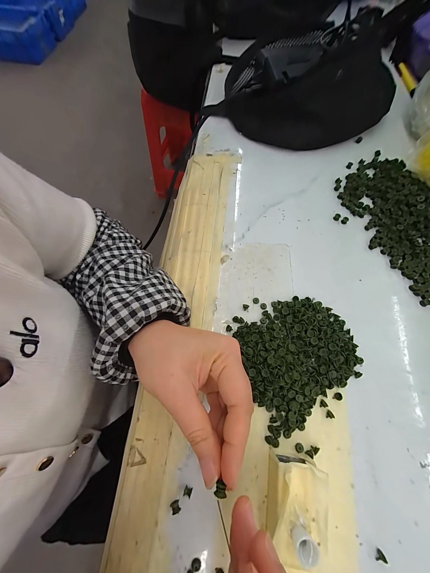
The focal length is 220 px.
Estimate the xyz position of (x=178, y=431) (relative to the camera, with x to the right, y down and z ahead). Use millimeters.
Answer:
(-34, 134, 202)

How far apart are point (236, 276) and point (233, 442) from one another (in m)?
0.17

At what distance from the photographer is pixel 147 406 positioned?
209 millimetres

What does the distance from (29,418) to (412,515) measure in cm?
31.2

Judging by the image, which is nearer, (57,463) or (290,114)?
(57,463)

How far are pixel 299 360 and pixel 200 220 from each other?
0.20 meters

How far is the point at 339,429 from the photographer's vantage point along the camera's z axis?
0.656 feet

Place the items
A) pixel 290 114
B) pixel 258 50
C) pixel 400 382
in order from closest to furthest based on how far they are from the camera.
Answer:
pixel 400 382
pixel 290 114
pixel 258 50

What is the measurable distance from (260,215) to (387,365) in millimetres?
222

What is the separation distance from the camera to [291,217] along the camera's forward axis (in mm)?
294

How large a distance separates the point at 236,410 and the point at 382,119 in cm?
47.7

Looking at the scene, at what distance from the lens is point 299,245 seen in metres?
0.28

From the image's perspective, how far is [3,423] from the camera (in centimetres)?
15.1

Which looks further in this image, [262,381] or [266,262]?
[266,262]

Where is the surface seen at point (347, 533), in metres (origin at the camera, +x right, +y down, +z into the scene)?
(0.105, 0.197, 0.174)

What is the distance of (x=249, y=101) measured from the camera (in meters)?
0.33

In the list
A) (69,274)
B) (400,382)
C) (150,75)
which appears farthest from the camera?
(150,75)

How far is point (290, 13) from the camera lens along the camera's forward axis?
41.8 centimetres

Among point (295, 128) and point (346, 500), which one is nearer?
point (346, 500)

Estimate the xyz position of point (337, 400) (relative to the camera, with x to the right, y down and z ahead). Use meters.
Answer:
(0.117, 0.109, 0.208)

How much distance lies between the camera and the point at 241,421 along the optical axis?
5.38 inches

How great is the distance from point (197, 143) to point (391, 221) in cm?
29.7

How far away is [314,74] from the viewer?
11.24 inches
